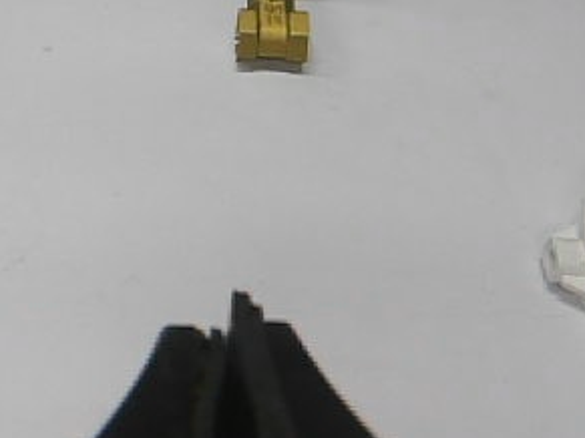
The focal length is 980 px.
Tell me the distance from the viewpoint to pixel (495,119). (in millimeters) around 462 mm
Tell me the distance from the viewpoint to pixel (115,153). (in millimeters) around 420 mm
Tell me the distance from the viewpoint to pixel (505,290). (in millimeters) around 400 mm
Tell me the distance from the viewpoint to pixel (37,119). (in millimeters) around 427 mm
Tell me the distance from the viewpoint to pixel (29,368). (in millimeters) around 350 mm
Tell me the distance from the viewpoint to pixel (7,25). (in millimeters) around 464 mm
